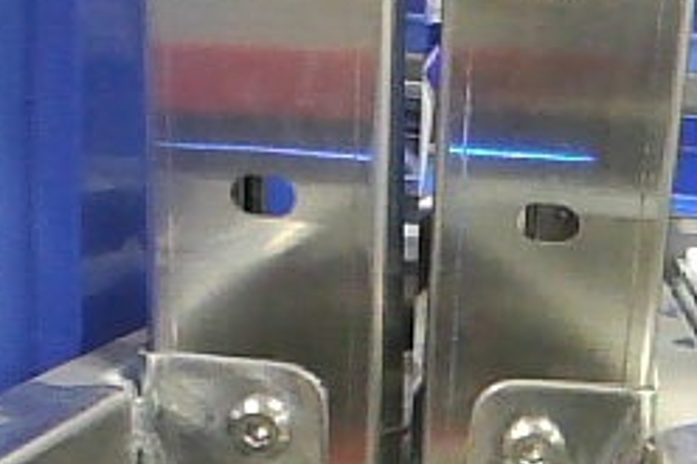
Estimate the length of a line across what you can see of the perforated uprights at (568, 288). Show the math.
Real size ~ 4.7 cm
Opposite edges: (425, 279), (660, 295)
Size in pixels = sqrt((660 - 425)**2 + (295 - 279)**2) = 236 px
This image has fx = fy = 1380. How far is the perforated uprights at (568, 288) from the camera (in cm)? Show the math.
Distance = focal length * real size / size in pixels = 1380 * 4.7 / 236 = 27.5 cm
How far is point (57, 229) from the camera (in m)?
0.31
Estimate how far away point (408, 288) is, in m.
0.29
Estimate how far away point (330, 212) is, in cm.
27.1
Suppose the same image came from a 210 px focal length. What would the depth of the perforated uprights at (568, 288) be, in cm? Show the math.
Distance = focal length * real size / size in pixels = 210 * 4.7 / 236 = 4.2 cm
